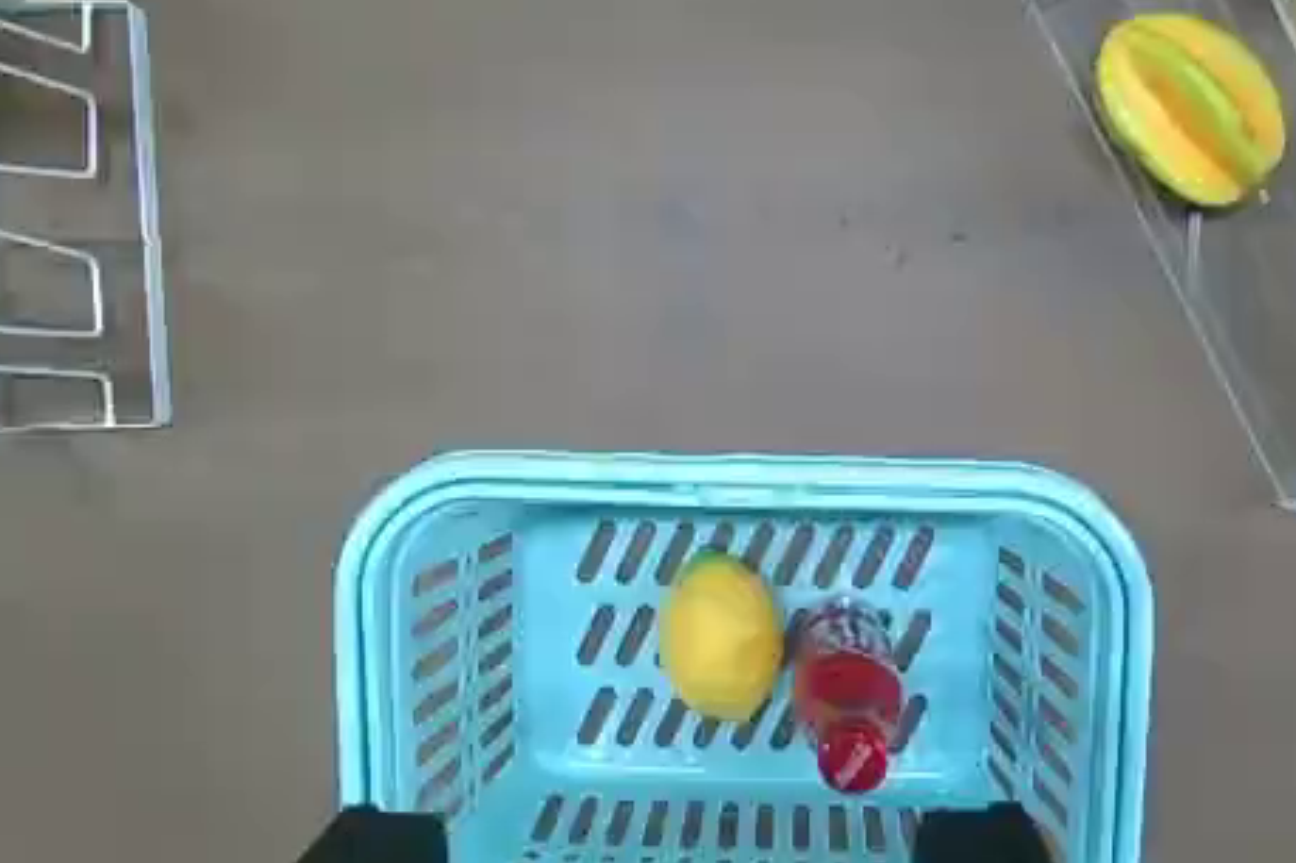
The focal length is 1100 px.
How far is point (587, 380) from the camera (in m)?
0.599
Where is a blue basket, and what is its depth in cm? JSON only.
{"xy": [397, 643], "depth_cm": 45.1}
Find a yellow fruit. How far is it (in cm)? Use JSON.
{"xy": [720, 638], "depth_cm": 55.2}
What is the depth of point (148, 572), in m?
0.620
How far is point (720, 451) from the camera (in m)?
0.601
